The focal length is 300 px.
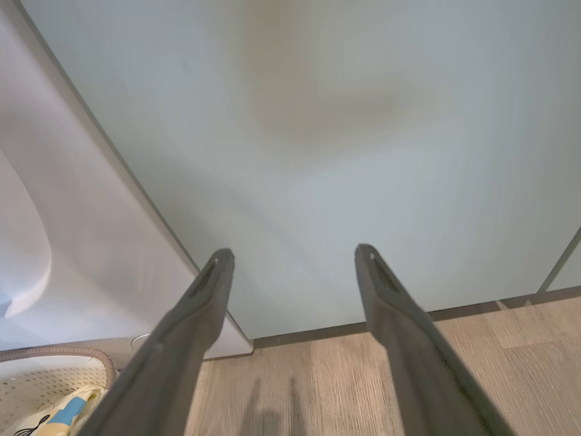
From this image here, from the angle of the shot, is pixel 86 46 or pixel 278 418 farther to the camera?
pixel 278 418

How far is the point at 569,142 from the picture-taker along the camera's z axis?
0.761 ft

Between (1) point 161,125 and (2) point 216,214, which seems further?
(2) point 216,214

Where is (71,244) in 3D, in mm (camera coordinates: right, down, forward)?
(-208, 25, 279)

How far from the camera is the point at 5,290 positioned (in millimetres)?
357

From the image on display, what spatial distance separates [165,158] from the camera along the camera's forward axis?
22.2 centimetres

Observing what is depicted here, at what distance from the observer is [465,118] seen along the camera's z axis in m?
0.213

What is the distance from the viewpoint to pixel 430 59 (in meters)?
0.183

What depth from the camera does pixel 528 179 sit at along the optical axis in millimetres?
258

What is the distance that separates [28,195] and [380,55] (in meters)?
0.290

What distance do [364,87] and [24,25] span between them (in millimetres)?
202

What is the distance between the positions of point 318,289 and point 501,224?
21.2 cm

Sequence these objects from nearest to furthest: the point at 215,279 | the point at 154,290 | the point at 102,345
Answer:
1. the point at 215,279
2. the point at 154,290
3. the point at 102,345

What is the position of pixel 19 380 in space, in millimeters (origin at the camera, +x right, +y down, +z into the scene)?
(-439, 263, 458)

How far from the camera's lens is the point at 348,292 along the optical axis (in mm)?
368

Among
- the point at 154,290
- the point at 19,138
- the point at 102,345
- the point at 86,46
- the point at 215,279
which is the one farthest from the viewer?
the point at 102,345

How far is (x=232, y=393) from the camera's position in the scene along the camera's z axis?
47.1cm

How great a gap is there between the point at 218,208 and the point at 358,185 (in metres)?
0.123

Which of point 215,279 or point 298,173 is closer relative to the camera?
point 215,279

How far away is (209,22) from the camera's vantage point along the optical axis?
0.534 ft

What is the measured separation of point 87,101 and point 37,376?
0.511 metres

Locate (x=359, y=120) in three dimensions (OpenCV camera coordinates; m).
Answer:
(0.050, -0.069, 0.210)

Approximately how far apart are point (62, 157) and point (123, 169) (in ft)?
0.137
